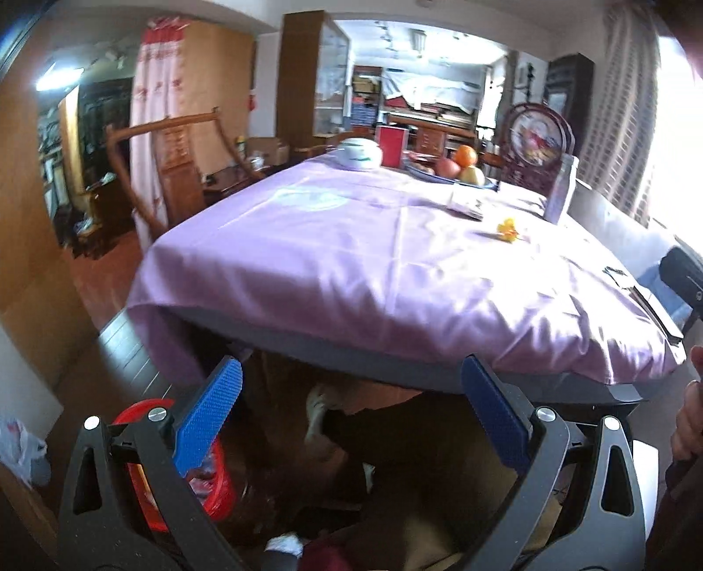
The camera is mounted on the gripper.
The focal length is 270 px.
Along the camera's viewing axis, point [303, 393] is 93 cm out.
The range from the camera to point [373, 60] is 370 cm.
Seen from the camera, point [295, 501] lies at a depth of 59 cm.
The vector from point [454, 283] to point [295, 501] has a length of 76 cm.
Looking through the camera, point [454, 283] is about 30 cm away.
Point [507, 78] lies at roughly 231 cm from the camera.
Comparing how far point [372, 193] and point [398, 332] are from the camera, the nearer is point [398, 332].
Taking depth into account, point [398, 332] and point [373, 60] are 538 cm apart.
